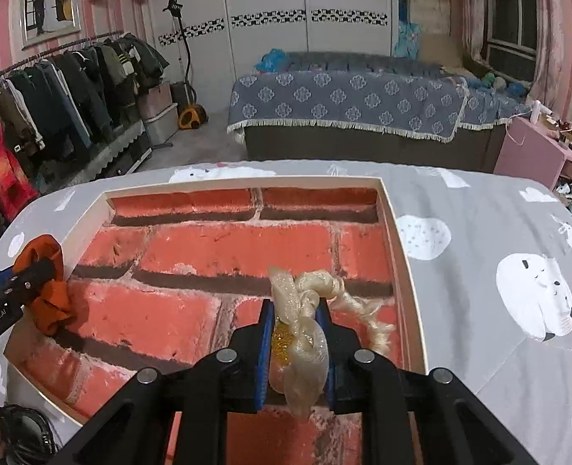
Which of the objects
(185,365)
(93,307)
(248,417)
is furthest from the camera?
(93,307)

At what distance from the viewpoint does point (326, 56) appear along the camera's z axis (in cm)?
237.5

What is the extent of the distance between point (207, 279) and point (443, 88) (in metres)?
1.466

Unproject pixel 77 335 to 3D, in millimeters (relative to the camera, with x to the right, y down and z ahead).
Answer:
(-185, 88, 160)

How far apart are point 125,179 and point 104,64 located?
6.015ft

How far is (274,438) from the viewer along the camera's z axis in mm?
109

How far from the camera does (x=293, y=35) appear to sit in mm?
2407

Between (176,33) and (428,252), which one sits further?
(176,33)

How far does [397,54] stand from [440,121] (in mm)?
2044

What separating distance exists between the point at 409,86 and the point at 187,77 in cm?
269.5

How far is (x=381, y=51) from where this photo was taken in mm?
2426

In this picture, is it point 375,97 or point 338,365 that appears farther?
point 375,97

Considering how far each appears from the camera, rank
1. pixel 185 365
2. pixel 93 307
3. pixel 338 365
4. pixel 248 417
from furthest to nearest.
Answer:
pixel 93 307 > pixel 185 365 > pixel 248 417 > pixel 338 365

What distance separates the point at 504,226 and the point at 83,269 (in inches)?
17.87

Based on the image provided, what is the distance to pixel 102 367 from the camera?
14.1 centimetres

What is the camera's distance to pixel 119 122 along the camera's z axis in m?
1.764

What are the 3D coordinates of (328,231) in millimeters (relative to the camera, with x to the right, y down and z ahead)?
(37, -1, 225)

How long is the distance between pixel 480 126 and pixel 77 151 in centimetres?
248.2

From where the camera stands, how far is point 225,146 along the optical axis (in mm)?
2199

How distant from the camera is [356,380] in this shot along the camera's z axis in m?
0.065

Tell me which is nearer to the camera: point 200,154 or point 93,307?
point 93,307

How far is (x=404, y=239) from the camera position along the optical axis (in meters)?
0.207

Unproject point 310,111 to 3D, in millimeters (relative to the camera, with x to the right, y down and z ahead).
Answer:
(120, -612, 1206)
